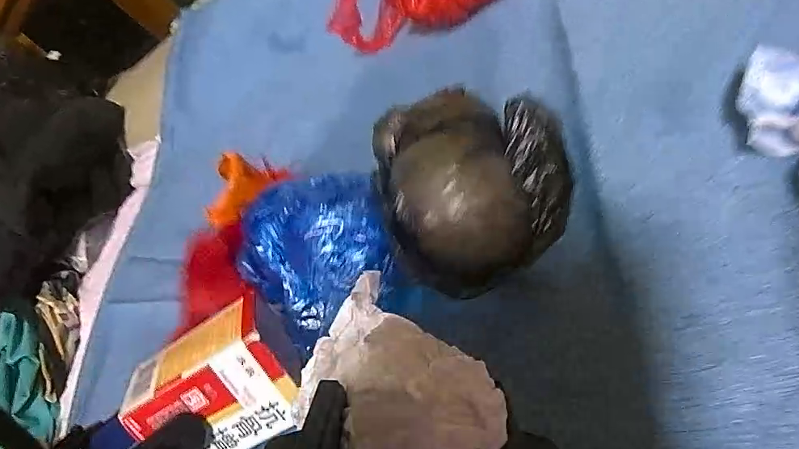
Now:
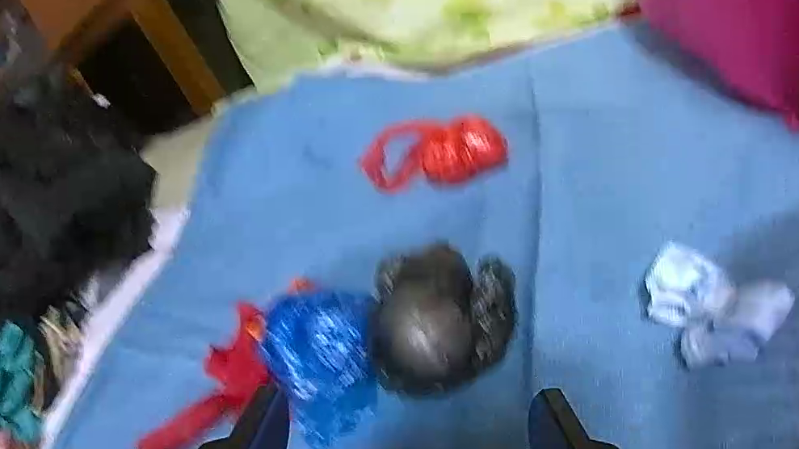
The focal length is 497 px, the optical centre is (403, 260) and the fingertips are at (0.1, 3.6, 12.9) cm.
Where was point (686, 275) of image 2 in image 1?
[791, 87]
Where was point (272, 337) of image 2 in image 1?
[257, 250]
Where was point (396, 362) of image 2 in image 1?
[429, 248]
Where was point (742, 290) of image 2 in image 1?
out of view
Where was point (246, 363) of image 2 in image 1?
[233, 294]
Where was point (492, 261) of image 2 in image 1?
[522, 101]
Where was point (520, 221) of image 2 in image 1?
[543, 49]
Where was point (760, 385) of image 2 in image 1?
out of view
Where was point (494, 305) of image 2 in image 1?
[540, 156]
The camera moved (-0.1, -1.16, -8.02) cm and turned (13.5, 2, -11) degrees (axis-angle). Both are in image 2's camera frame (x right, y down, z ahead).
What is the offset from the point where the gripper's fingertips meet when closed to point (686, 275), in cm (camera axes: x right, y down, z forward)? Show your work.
Match in image 1: (791, 87)
Lens distortion: too large to triangulate
Estimated depth ≈ 22.5 cm
Right of the camera ≈ 14.5 cm
Down from the camera ≈ 0.7 cm
From the fingertips = (right, down, depth) - fingertips = (14.5, 0.7, 22.5) - (0.1, 3.6, 12.9) = (14.4, -2.9, 9.6) cm
Between the fingers? no
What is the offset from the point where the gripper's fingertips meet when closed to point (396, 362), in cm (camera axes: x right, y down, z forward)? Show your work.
Match in image 1: (429, 248)
Lens distortion: small
Corrected for the turn = (429, 248) rotated by (-13.5, -2, 11) degrees = (402, 370)
Disparity in y = 370 - 362 = 8 px, too small to triangulate
Estimated depth ≈ 24.9 cm
Right of the camera = (x - centre x) * depth / focal length = (396 - 403) * 24.9 / 497 = -0.4 cm
Down from the camera = (y - centre y) * depth / focal length = (362 - 260) * 24.9 / 497 = 5.1 cm
From the fingertips = (right, down, depth) - fingertips = (-0.4, 5.1, 24.9) - (0.1, 3.6, 12.9) = (-0.5, 1.5, 12.0) cm
Between the fingers? no
